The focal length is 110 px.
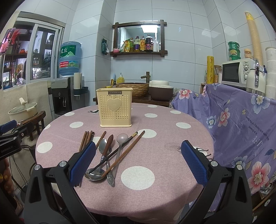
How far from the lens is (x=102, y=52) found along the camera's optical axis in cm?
108.8

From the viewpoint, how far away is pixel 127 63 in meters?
1.351

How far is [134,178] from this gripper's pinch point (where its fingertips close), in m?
0.123

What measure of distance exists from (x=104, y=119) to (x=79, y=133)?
0.386 feet

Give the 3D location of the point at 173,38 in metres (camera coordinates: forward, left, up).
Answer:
(1.133, -0.482, 0.985)

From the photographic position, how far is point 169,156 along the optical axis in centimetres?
26.1

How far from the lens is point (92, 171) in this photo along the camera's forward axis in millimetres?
194

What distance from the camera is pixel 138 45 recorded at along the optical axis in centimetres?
117.7

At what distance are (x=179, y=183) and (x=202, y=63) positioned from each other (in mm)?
1508

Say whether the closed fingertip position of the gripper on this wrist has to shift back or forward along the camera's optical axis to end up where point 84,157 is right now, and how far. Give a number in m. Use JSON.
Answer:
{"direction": "back", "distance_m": 0.050}

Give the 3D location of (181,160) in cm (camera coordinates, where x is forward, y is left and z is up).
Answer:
(24.1, -11.3, -12.9)

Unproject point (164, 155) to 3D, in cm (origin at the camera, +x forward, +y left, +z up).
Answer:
(26.8, -7.3, -12.1)

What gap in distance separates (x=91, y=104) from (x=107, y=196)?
1.168 metres

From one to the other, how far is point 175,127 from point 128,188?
0.330 meters

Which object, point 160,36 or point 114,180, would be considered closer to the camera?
point 114,180

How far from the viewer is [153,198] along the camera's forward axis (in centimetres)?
14.3

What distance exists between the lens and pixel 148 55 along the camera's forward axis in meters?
1.274

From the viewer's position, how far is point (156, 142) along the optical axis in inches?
13.01

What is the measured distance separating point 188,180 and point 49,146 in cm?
41.4

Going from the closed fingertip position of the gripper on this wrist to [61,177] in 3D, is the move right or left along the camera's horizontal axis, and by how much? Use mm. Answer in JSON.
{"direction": "left", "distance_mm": 51}

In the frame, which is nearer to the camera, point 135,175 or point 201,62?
point 135,175

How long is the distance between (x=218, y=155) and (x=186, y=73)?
1080 mm

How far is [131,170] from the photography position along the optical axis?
21.4cm

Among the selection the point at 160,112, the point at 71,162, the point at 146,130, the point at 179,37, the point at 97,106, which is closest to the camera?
the point at 71,162

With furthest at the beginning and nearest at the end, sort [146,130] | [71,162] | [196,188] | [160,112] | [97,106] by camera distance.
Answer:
1. [97,106]
2. [160,112]
3. [146,130]
4. [196,188]
5. [71,162]

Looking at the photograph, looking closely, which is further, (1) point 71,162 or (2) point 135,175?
(2) point 135,175

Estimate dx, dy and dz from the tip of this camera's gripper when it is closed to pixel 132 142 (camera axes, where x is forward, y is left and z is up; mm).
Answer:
(200, 20, -62)
